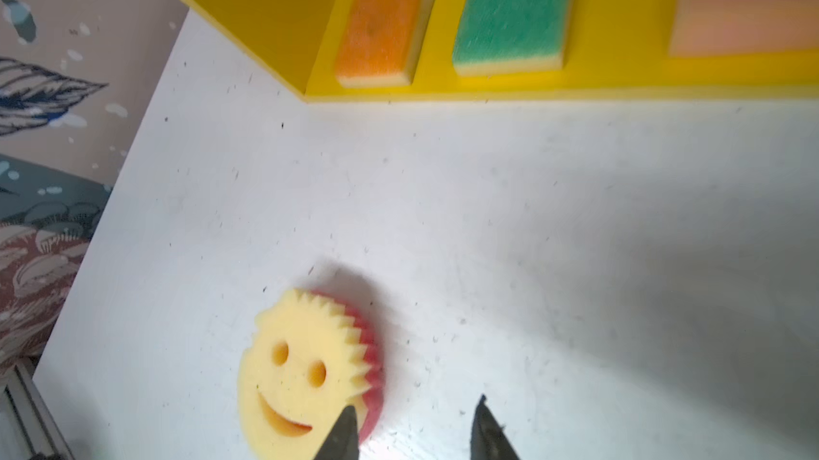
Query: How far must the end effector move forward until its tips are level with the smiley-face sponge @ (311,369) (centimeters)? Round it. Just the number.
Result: 9
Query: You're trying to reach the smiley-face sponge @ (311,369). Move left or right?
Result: left
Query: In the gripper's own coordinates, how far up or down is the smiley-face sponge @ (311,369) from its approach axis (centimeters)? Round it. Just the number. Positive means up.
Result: -8
